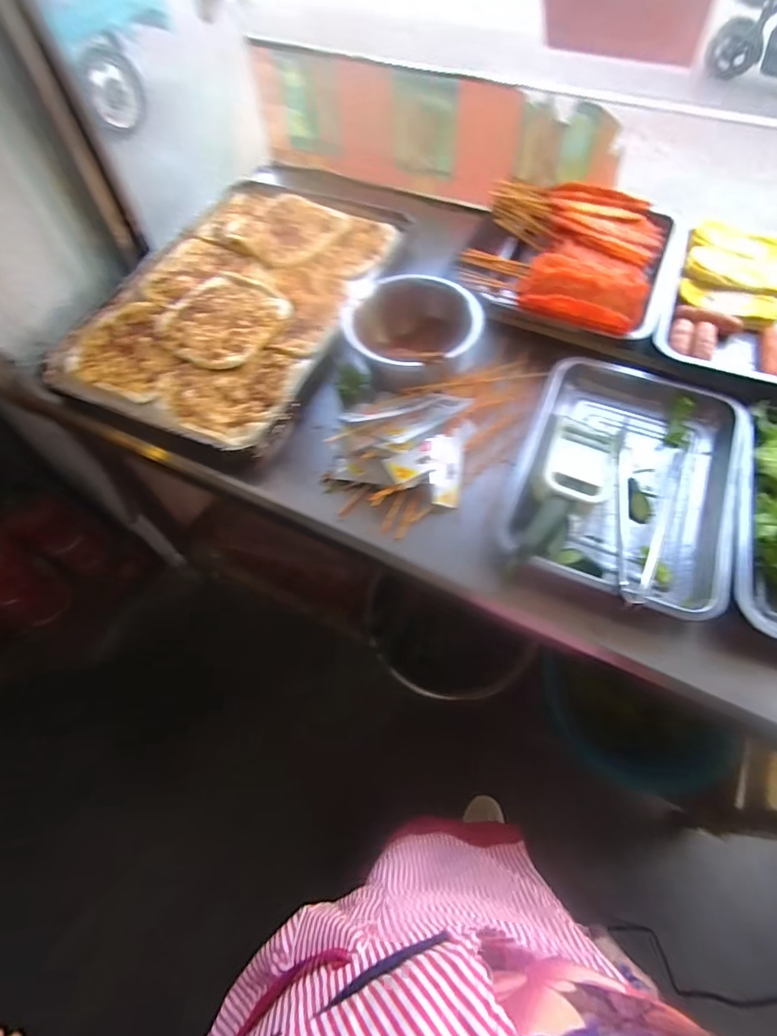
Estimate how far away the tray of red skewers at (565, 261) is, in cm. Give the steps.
Opposite edges: (459, 253), (655, 291)
Physical size ≈ 32.5 cm
Size in pixels = sqrt((655 - 459)^2 + (291 - 253)^2) = 200 px
Focal length ≈ 490 px
Depth = focal length * physical size / size in pixels = 490 * 32.5 / 200 = 79.6 cm
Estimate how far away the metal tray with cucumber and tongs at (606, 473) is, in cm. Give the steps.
Opposite edges: (510, 474), (734, 542)
Physical size ≈ 30.7 cm
Size in pixels = sqrt((734 - 510)^2 + (542 - 474)^2) = 234 px
Depth = focal length * physical size / size in pixels = 490 * 30.7 / 234 = 64.3 cm
